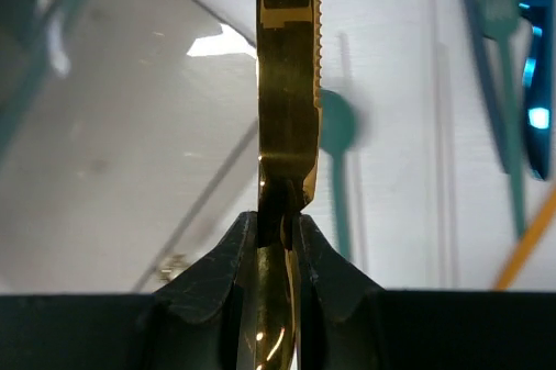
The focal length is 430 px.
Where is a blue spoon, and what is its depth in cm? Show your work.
Position in the image: (338, 126)
Endpoints: (336, 234), (339, 94)
Size in pixels = √((339 − 336)² + (234 − 94)²) = 140 px
Real size ≈ 9.8 cm
Depth = focal length × real size / size in pixels = 430 × 9.8 / 140 = 30.1 cm
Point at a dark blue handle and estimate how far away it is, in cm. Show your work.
Position in the image: (538, 68)
Endpoints: (536, 7), (536, 177)
Size in pixels = 177 − 7 = 170 px
Real size ≈ 10.3 cm
Depth = focal length × real size / size in pixels = 430 × 10.3 / 170 = 26.1 cm
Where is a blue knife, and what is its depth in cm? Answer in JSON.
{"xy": [536, 4], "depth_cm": 25.8}
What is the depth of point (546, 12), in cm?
25.7
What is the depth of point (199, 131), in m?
0.34
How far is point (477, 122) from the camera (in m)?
0.27
